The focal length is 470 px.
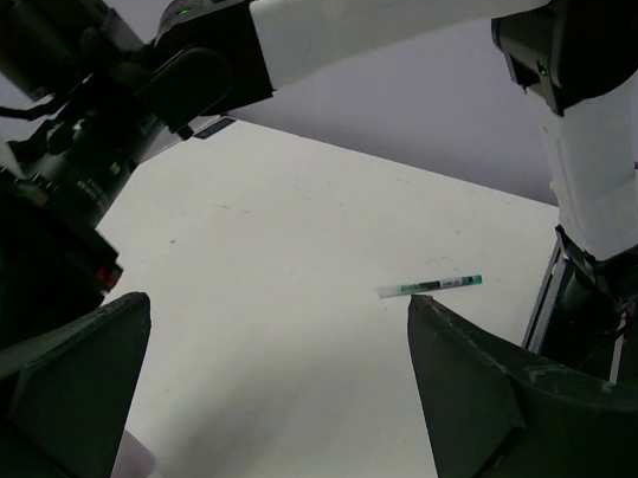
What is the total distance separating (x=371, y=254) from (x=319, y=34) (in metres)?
0.416

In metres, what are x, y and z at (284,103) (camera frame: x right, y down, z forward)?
(-0.073, -0.286, 0.989)

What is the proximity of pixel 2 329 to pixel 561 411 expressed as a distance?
27.7 centimetres

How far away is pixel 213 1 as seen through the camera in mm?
282

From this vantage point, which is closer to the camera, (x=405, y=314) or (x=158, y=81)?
(x=158, y=81)

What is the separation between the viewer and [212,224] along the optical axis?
0.713 meters

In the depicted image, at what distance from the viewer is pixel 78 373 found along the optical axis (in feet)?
0.323

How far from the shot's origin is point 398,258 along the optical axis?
2.163ft

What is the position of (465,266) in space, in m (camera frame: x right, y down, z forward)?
(0.201, 0.039, 0.648)

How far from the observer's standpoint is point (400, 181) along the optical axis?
2.684 ft

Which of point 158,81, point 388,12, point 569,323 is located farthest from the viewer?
point 569,323

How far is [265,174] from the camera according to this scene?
2.726 ft

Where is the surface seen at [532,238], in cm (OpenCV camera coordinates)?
(31.3, 0.0, 69.9)

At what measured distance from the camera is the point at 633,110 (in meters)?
0.692

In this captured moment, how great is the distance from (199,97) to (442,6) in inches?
6.12

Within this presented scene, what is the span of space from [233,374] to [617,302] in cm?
42.1

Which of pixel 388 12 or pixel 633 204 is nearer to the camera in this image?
pixel 388 12

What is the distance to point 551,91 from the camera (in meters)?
0.335

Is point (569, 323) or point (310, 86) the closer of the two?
point (569, 323)

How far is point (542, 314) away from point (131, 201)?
63.0 centimetres

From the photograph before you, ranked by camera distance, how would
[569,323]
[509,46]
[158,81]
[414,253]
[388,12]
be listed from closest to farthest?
[158,81] < [388,12] < [509,46] < [569,323] < [414,253]

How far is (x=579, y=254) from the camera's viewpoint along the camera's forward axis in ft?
1.612
